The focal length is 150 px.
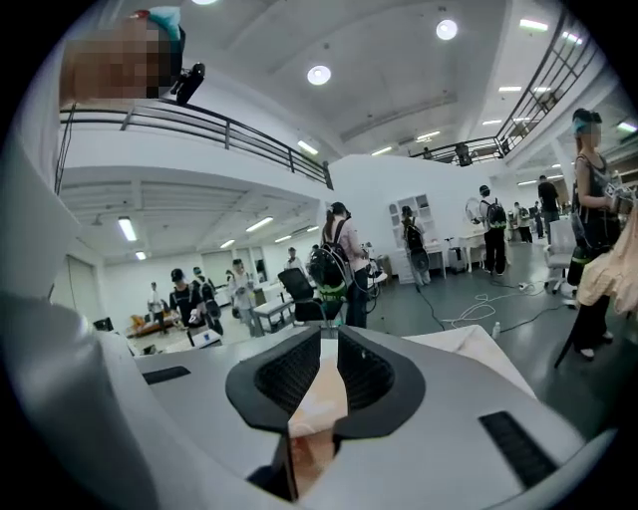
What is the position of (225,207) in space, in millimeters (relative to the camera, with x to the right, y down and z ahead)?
(-2232, -1025, 2899)

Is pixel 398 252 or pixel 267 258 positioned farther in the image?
pixel 267 258

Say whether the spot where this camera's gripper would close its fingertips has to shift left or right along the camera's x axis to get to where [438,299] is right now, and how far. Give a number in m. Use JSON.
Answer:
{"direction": "right", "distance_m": 1.712}

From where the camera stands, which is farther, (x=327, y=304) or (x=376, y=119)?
(x=376, y=119)

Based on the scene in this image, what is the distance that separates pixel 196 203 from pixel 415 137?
885.9 centimetres

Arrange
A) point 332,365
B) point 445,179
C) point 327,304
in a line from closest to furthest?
point 332,365 < point 327,304 < point 445,179

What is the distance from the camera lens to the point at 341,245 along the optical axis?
4.132 feet

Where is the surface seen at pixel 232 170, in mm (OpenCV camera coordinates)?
(-1280, -1135, 1709)

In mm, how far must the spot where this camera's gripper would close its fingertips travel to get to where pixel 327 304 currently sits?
1620

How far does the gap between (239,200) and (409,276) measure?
12.849 feet

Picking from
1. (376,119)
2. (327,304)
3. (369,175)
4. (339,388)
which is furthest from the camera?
(376,119)

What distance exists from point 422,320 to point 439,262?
2.04 metres

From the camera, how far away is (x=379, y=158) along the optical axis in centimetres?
336.2

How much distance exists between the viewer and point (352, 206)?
3.87 m

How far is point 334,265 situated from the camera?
113.5 cm

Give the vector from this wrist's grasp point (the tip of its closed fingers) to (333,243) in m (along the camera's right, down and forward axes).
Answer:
(0.065, -0.141, 1.159)

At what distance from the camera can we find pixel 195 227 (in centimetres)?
329.8

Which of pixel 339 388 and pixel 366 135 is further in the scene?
pixel 366 135

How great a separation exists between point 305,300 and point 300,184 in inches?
93.22

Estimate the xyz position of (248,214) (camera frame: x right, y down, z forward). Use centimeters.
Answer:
(-204.2, -103.1, 363.0)

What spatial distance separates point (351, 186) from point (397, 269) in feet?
7.95

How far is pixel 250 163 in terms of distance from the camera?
6.421 ft

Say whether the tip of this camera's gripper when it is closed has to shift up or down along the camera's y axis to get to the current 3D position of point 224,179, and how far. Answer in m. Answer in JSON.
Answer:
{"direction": "up", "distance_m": 1.048}

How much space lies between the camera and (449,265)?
2814 mm

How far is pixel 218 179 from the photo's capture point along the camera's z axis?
1.63 m

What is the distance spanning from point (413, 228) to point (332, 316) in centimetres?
209.9

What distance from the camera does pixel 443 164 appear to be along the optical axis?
2684 mm
